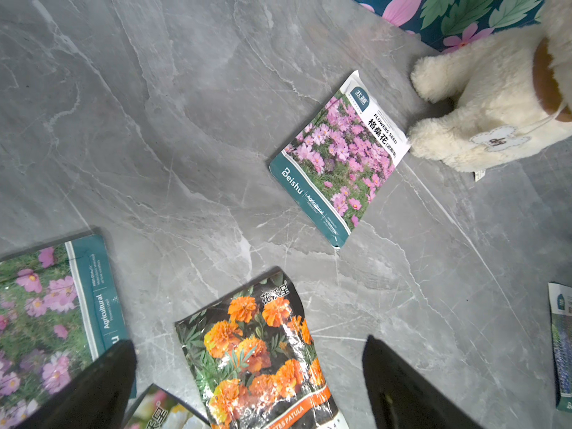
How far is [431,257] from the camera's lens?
33.1 cm

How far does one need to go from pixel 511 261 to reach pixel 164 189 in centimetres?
49.6

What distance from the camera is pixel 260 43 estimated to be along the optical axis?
0.843 ft

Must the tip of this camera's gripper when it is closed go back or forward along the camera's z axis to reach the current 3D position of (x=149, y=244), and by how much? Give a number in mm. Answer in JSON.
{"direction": "forward", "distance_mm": 88}

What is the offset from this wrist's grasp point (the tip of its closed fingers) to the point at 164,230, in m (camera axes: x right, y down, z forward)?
(-0.090, -0.039, 0.095)

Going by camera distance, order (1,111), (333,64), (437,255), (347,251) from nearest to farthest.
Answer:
(1,111) → (347,251) → (333,64) → (437,255)

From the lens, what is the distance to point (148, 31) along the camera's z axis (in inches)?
8.02

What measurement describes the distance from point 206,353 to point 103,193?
147 millimetres

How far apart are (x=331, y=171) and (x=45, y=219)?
25.6 centimetres

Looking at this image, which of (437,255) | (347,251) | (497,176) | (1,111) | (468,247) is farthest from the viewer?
(497,176)

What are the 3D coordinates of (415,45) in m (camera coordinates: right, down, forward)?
(0.184, -0.229, 0.378)

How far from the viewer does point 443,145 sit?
1.048ft

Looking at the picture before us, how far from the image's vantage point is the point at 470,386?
0.331m

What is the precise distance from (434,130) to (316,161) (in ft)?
0.529

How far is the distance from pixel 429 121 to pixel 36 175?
40.1cm

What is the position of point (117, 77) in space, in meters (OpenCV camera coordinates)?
(-0.144, -0.109, 0.187)

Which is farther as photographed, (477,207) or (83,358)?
(477,207)

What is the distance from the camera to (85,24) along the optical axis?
18.1 cm

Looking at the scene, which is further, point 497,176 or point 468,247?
point 497,176

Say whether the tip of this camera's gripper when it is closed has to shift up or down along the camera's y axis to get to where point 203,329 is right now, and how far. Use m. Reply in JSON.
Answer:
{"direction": "down", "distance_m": 0.039}

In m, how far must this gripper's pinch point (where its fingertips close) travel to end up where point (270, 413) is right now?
0.157

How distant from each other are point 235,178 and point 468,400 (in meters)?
0.378

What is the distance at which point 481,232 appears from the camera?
38.6 cm

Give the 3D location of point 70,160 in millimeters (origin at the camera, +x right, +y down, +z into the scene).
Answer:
(-166, -39, 164)

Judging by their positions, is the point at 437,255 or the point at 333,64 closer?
the point at 333,64

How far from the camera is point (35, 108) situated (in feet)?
0.517

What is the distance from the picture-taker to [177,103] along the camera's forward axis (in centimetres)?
20.8
